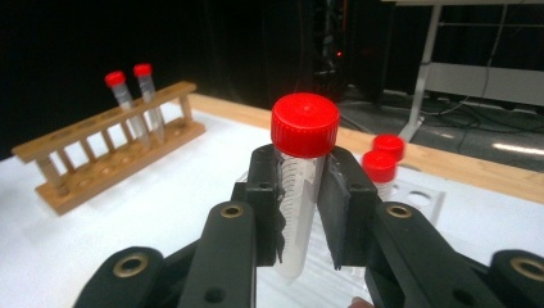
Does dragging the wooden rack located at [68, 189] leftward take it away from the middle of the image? yes
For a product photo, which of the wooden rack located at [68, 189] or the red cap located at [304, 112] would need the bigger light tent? the wooden rack
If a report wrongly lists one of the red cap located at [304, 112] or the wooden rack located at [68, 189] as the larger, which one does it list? the red cap
